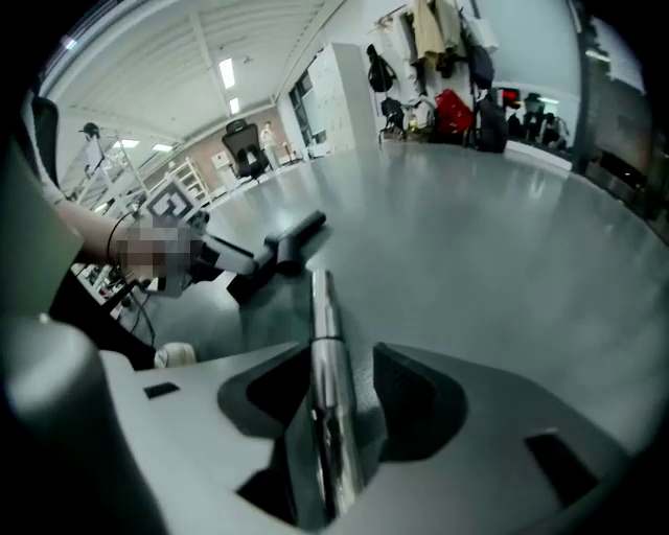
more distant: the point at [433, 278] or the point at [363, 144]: point at [363, 144]
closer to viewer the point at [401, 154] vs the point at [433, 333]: point at [433, 333]
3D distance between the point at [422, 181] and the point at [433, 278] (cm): 48.0
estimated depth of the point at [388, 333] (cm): 19.7
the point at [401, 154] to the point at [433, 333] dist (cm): 124.6
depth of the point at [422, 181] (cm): 52.5
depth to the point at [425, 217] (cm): 35.7
